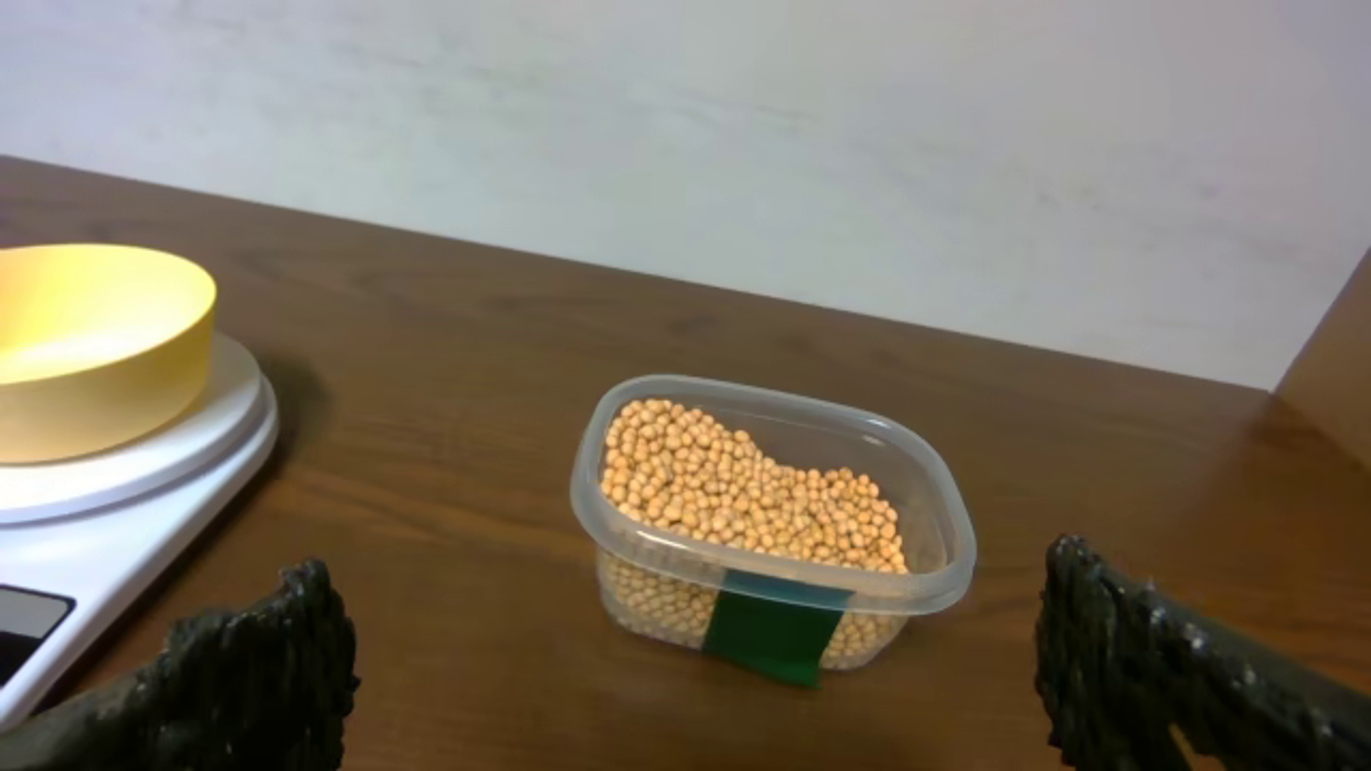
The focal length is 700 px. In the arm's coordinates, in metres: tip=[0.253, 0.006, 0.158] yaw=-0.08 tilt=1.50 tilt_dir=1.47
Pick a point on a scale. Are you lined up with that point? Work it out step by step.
Scale: pixel (148, 491)
Going straight down, the gripper lands: below the picture
Gap right in the picture ≈ -0.195 m
Gap up in the picture ≈ 0.154 m
Picture right, in the arm's axes = (cos(yaw), sin(yaw)) = (cos(-0.08), sin(-0.08)) = (0.997, -0.080)
Picture up, in the arm's axes = (-sin(yaw), cos(yaw)) = (0.080, 0.997)
Move = gap right × picture right + gap up × picture up = -0.195 × (0.997, -0.080) + 0.154 × (0.080, 0.997) = (-0.182, 0.169) m
Goal = tip + move = (0.253, 0.006) + (-0.182, 0.169) = (0.071, 0.175) m
Distance to move = √((-0.182)² + 0.169²) = 0.248 m
Lined up (within 0.02 m)? 0.248 ≥ 0.02, so no
